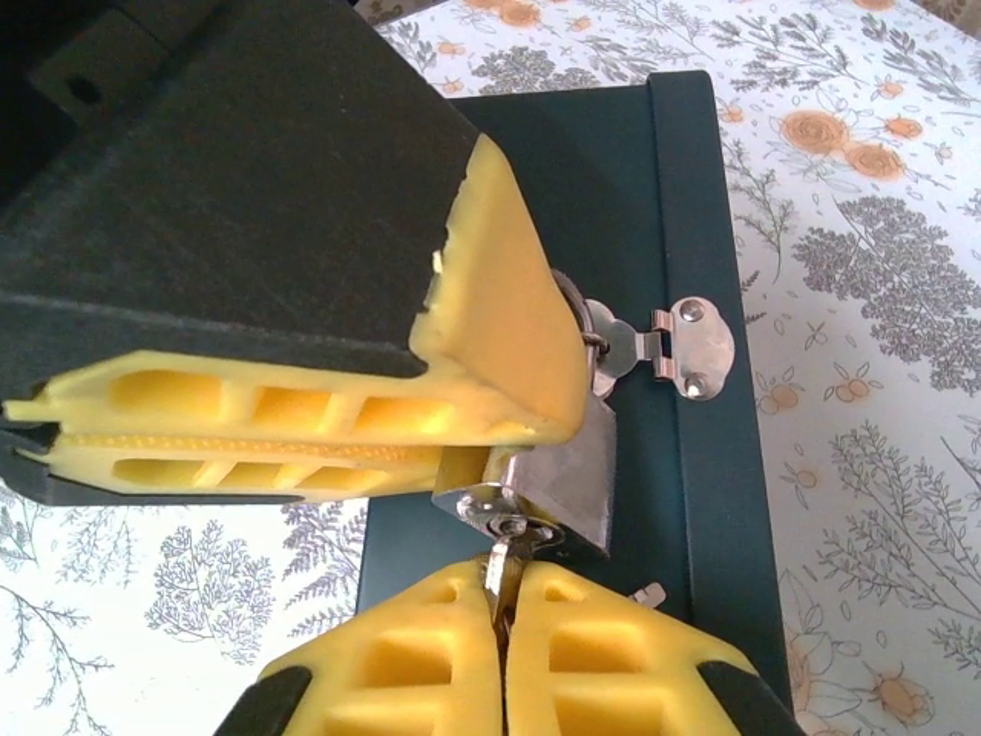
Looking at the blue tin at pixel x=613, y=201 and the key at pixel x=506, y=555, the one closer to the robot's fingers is the key.
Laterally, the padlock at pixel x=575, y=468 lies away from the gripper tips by eleven millimetres to the right.
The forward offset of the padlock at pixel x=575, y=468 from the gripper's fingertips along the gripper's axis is seven millimetres.
